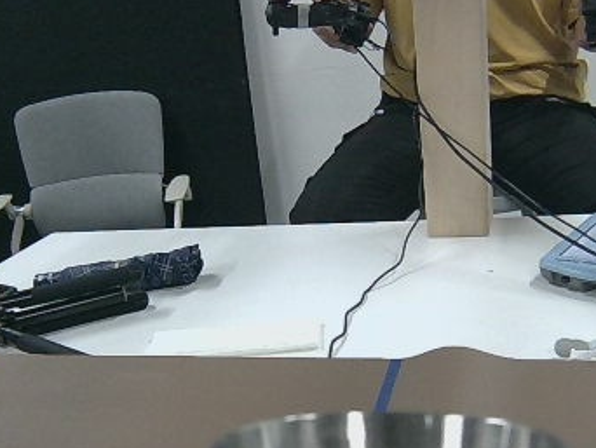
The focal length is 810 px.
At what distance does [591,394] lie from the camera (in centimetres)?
56.9

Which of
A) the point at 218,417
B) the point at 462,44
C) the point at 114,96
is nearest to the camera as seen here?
the point at 218,417

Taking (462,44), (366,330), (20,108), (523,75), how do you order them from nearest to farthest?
(366,330), (462,44), (523,75), (20,108)

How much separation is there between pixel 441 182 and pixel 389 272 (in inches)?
7.06

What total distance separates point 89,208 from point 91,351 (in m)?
1.51

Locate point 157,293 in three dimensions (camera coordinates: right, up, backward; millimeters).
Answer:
(-202, -101, -1167)

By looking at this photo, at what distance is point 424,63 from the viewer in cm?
118.3

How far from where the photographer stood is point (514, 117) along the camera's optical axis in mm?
1557

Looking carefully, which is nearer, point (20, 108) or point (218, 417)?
point (218, 417)

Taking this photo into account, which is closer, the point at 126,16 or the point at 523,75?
the point at 523,75

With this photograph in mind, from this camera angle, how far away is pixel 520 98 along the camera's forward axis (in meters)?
1.57

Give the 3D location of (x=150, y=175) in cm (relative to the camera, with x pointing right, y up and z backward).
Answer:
(-44.5, 14.6, -248.0)

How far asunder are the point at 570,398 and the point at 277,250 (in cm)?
75.6

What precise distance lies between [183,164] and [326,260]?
1414 mm

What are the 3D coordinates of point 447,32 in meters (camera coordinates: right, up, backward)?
(0.209, 0.268, -1.161)

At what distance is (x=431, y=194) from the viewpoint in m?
1.23

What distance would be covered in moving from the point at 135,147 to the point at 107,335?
4.906 ft

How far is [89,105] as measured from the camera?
95.91 inches

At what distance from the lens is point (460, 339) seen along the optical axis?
909 mm

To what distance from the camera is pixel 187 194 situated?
2.37 meters

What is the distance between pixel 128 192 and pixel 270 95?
0.54 metres

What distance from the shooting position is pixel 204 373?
0.68 metres
